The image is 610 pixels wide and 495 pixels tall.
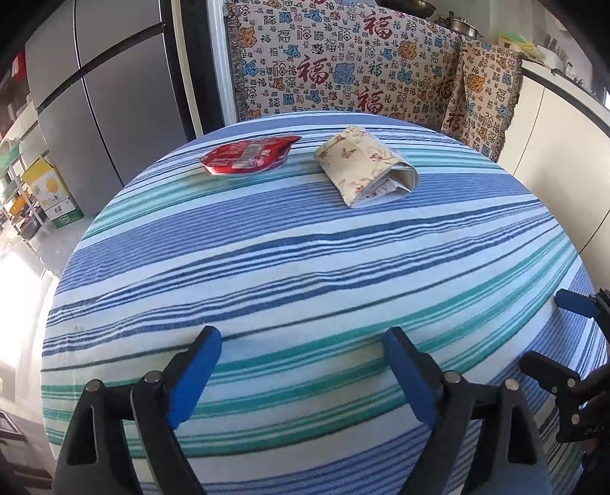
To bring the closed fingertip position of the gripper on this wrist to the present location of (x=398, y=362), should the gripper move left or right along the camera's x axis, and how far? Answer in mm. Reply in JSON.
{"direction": "right", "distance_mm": 44}

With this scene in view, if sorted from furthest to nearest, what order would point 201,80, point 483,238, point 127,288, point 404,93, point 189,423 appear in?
point 404,93
point 201,80
point 483,238
point 127,288
point 189,423

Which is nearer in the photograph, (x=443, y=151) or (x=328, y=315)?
(x=328, y=315)

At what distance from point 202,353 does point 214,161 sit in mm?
164

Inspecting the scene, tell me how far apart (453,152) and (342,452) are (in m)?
0.376

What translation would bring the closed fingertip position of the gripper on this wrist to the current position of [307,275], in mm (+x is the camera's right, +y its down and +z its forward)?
(5, -27, 8)

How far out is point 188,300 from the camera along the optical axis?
0.418ft

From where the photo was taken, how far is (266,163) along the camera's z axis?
17.8cm

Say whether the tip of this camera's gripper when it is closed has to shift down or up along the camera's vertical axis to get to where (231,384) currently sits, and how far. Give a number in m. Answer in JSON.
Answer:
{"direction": "down", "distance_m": 0.025}

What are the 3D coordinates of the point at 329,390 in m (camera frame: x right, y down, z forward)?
(0.014, 0.061, 0.100)

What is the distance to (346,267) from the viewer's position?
0.141 metres

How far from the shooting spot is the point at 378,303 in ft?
0.417

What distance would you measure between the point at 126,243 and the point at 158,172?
10.8cm

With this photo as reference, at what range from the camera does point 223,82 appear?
0.592m

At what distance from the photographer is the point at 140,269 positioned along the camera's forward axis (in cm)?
14.2

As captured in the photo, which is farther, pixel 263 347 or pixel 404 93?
pixel 404 93

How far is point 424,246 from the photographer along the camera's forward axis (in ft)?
0.501

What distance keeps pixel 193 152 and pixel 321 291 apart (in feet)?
0.767

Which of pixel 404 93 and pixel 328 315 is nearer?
pixel 328 315

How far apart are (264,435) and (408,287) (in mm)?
116

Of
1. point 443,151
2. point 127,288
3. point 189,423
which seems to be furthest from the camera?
point 443,151

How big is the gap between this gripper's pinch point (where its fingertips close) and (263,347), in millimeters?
27

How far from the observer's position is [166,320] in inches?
4.69

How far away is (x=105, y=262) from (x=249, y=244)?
0.130 meters

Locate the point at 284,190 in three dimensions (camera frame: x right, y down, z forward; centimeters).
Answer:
(-1.3, -6.0, 18.6)

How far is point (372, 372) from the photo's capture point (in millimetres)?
104

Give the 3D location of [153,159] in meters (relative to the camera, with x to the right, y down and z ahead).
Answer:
(-0.618, -0.435, 0.775)
